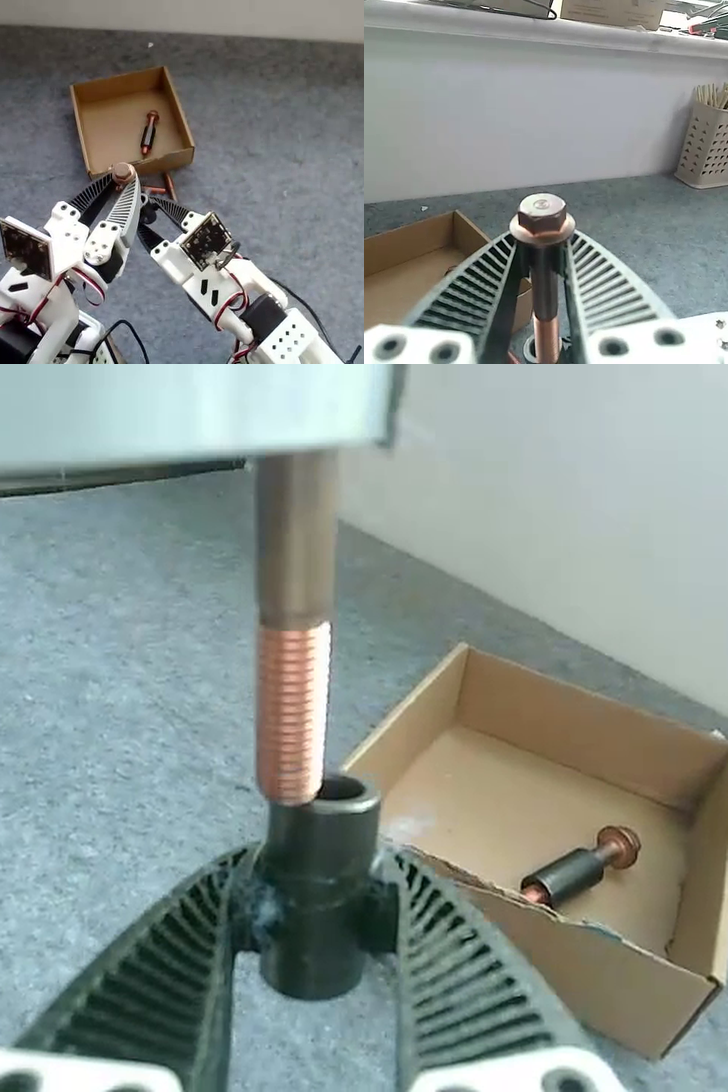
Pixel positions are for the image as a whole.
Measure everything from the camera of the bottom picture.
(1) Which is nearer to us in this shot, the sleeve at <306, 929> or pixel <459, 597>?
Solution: The sleeve at <306, 929>.
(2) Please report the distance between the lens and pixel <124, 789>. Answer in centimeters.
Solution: 32.3 centimeters.
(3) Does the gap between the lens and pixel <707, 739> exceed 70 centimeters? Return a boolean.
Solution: False
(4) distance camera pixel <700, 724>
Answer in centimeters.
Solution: 44.4 centimeters.
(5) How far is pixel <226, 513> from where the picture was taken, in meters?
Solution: 0.635 meters.
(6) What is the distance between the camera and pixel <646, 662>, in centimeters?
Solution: 48.6 centimeters.
